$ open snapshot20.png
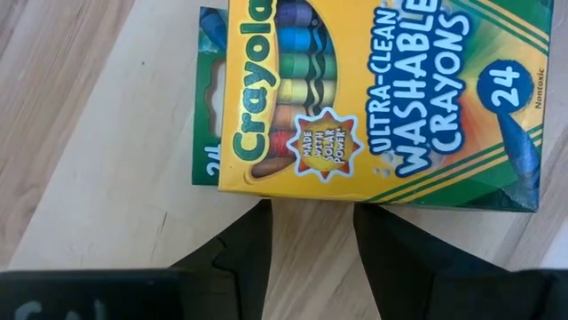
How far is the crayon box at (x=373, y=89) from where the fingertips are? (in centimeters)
The straight-line distance between the gripper tips and the crayon box at (x=373, y=89) is 5.1 cm.
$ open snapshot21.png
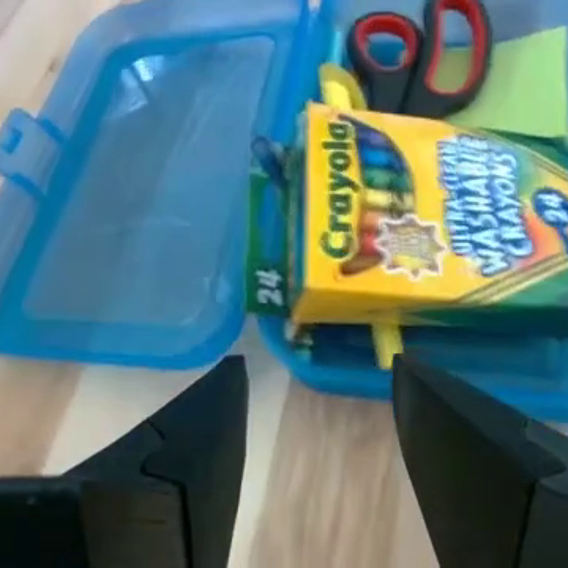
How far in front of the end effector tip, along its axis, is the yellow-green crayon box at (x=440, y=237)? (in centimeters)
The remaining forward travel before the fingers are even with the yellow-green crayon box at (x=440, y=237) is 6.8 cm.
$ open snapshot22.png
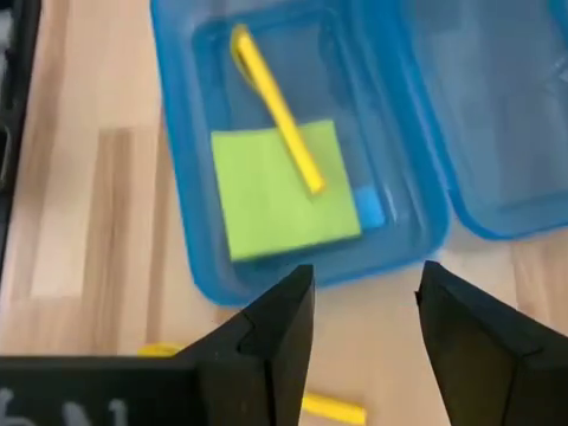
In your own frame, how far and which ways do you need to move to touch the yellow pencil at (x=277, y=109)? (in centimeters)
The TCP reaches the yellow pencil at (x=277, y=109) after a tool-frame translation of 4.3 cm to the left, 3.3 cm up and 14.8 cm forward.
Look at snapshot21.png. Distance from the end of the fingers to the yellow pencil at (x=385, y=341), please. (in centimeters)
The separation between the fingertips and the yellow pencil at (x=385, y=341) measures 7.6 cm.
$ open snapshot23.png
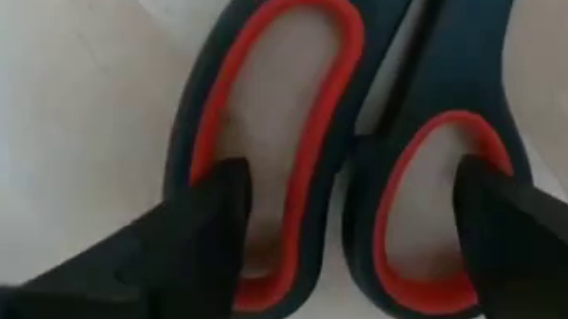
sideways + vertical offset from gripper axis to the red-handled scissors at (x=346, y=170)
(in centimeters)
For the TCP to aim directly at the red-handled scissors at (x=346, y=170), the required in-plane correction is 0.2 cm to the left and 0.5 cm up.
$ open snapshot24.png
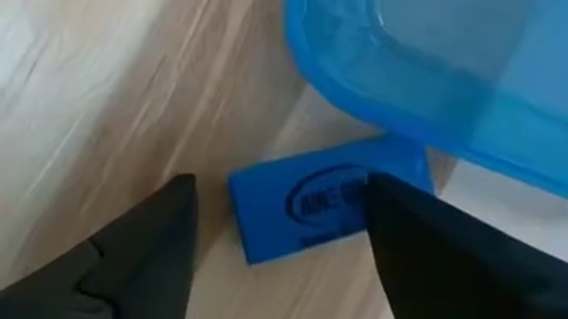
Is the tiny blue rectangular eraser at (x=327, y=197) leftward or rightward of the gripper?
To bring the tool in line with the tiny blue rectangular eraser at (x=327, y=197), nudge it right.
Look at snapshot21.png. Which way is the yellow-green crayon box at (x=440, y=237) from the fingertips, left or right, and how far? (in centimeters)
The side-to-side move that centers the gripper on the yellow-green crayon box at (x=440, y=237) is 4.5 cm to the right.
